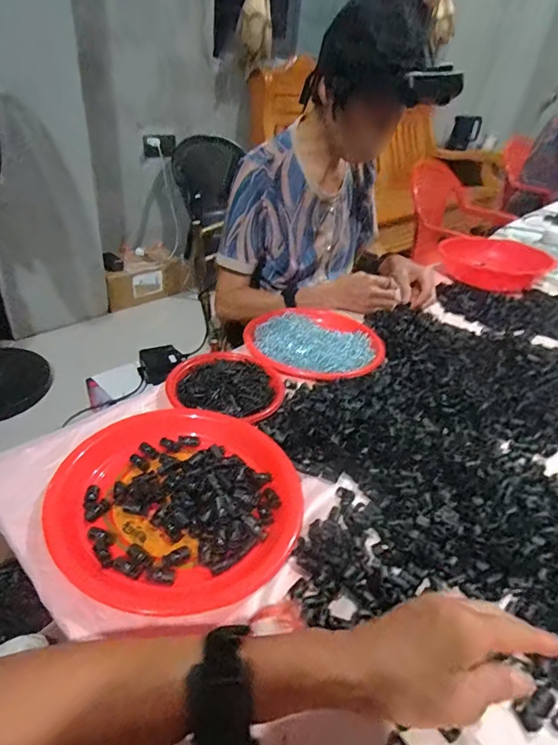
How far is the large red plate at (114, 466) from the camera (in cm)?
48.4
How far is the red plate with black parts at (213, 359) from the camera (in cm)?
63.7
